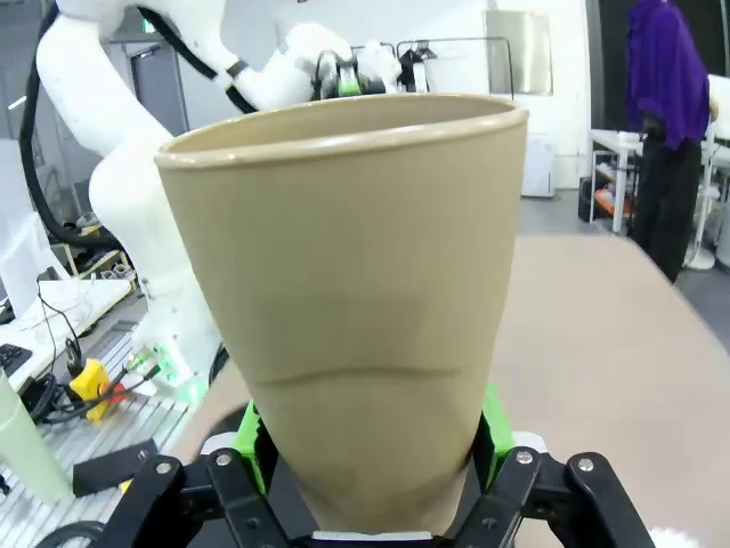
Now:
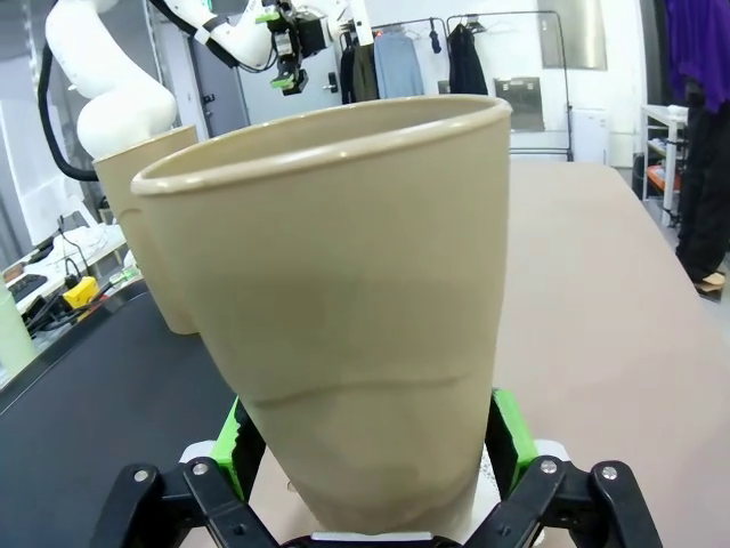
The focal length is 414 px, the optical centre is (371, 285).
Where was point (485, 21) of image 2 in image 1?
[435, 47]
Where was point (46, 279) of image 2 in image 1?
[31, 353]
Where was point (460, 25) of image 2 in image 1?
[410, 51]
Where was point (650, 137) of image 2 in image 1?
[598, 162]
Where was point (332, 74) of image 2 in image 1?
hidden
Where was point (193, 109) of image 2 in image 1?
hidden
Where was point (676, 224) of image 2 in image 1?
hidden
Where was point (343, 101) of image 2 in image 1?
hidden
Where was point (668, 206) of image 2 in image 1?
[618, 229]
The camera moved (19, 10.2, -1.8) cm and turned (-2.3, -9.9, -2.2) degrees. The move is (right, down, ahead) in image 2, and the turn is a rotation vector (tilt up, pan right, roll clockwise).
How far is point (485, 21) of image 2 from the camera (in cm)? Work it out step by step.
Match in image 1: (435, 47)
Lens distortion: too large to triangulate
Depth by eye ≈ 297.1 cm
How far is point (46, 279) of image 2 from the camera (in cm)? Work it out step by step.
Match in image 1: (31, 353)
Lens distortion: too large to triangulate
Depth by eye ≈ 77.9 cm
